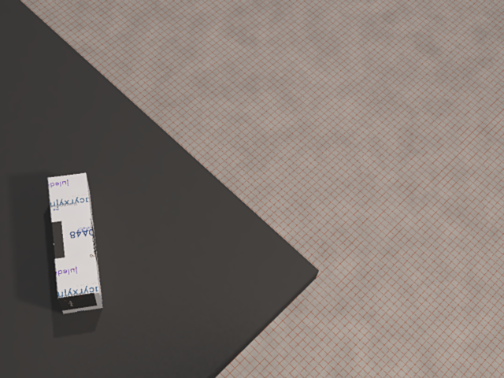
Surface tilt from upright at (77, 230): 90 deg
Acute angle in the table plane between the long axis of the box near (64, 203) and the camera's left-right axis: 79 deg
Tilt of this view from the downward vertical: 29 deg
